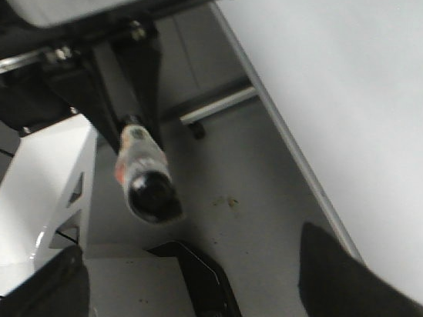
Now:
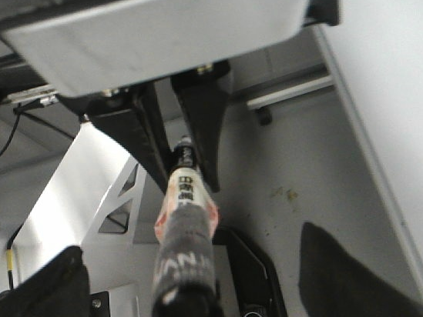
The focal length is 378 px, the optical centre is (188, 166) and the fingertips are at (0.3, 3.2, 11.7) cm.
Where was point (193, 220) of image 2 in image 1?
[147, 145]
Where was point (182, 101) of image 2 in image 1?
[123, 68]
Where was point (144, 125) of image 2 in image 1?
[95, 88]
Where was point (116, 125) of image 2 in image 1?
[71, 88]
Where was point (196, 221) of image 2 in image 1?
[150, 146]
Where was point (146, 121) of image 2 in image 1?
[96, 84]
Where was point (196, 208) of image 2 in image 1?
[147, 140]
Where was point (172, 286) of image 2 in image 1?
[139, 175]
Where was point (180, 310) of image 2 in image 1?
[147, 192]
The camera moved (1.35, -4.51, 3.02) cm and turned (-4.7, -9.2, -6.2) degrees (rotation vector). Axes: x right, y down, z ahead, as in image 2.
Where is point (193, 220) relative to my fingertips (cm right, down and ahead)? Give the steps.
Match in image 1: (147, 145)
Lens distortion: small
With the camera's turn undone = (147, 145) rotated by (4.7, 9.2, 6.2) degrees = (212, 113)
Shift in y = 113 − 220 = -107 px
Pixels from centre = 113 − 166 = -53 px
Depth = (focal length × move down − pixels from centre × move ahead) ÷ shift = (378 × (-4.51) − (-53) × 3.02) ÷ (-107) = (-1704.78 − (-160.06)) ÷ (-107) = -1544.72 ÷ (-107) = 14.4 cm
Right of the camera = (x − centre x) × depth ÷ focal length = (193 − 188) × 14.4 ÷ 378 = 0.2 cm
Down from the camera = (y − centre y) × depth ÷ focal length = (220 − 166) × 14.4 ÷ 378 = 2.1 cm
Offset = (right, down, depth) − fingertips = (0.2, 2.1, 14.4) − (0.3, 3.2, 11.7) = (-0.1, -1.1, 2.7) cm
If I closed now, would that point be between the fingertips? no
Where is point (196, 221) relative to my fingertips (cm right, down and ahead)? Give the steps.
Match in image 1: (150, 146)
Lens distortion: small
With the camera's turn undone = (150, 146) rotated by (4.7, 9.2, 6.2) degrees = (215, 114)
Shift in y = 114 − 221 = -107 px
Pixels from centre = 114 − 166 = -52 px
Depth = (focal length × move down − pixels from centre × move ahead) ÷ shift = (378 × (-4.51) − (-52) × 3.02) ÷ (-107) = (-1704.78 − (-157.04)) ÷ (-107) = -1547.74 ÷ (-107) = 14.5 cm
Right of the camera = (x − centre x) × depth ÷ focal length = (196 − 188) × 14.5 ÷ 378 = 0.3 cm
Down from the camera = (y − centre y) × depth ÷ focal length = (221 − 166) × 14.5 ÷ 378 = 2.1 cm
Offset = (right, down, depth) − fingertips = (0.3, 2.1, 14.5) − (0.3, 3.2, 11.7) = (0.0, -1.1, 2.8) cm
If I closed now, would that point be between the fingertips? no
